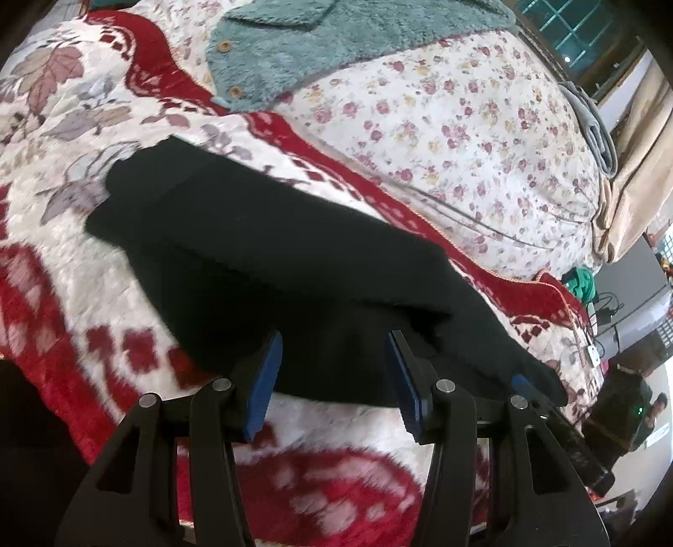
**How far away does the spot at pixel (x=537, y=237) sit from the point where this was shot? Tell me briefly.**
Approximately 49.6 centimeters.

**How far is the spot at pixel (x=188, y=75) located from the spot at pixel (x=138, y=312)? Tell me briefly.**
It's about 48.4 centimeters.

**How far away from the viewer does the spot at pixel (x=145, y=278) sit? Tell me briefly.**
12.8 centimeters.

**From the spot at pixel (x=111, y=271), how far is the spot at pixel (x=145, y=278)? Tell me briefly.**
About 2.6 centimeters, straight-line.

